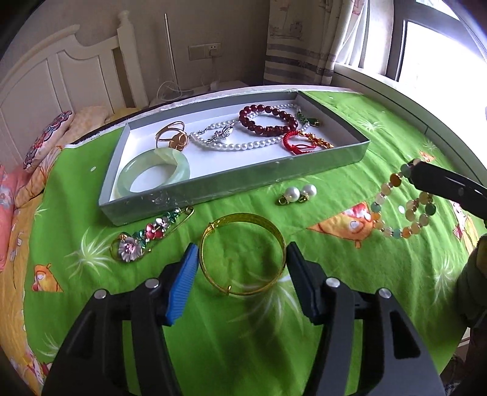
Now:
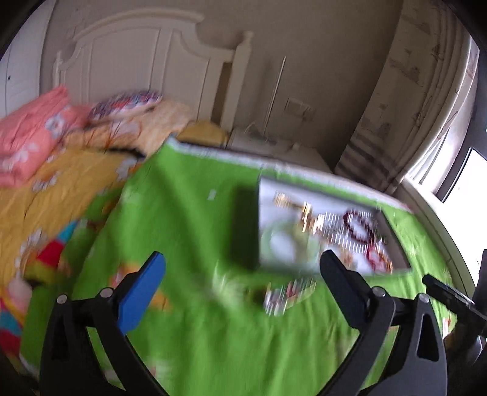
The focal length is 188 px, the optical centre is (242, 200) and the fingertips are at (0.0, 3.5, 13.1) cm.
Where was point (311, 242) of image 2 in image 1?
[177, 156]
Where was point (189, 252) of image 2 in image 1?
[68, 233]
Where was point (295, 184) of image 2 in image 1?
[173, 113]
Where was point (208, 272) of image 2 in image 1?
[78, 244]
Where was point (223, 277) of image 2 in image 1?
[92, 242]
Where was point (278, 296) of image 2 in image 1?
[136, 238]
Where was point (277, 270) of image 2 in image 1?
[126, 208]
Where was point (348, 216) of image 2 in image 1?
[249, 114]
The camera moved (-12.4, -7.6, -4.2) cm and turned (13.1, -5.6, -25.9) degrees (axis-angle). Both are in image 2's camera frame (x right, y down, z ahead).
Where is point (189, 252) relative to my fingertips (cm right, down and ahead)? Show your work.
Same point in image 1: (68, 233)
Lens distortion: too large to triangulate
Estimated depth ~ 19.6 cm
Right of the camera ~ -5.8 cm
Down from the camera ~ 5.8 cm
From the fingertips = (right, down, depth) - fingertips = (-5.8, 5.8, 19.6) - (0.0, 3.5, 13.1) = (-5.8, 2.3, 6.5) cm
Between the fingers? no
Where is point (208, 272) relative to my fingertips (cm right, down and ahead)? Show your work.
Same point in image 1: (78, 244)
Lens distortion: too large to triangulate
Estimated depth ~ 18.4 cm
Right of the camera ~ -3.5 cm
Down from the camera ~ 7.5 cm
From the fingertips = (right, down, depth) - fingertips = (-3.5, 7.5, 18.4) - (0.0, 3.5, 13.1) = (-3.5, 4.0, 5.3) cm
Between the fingers? no
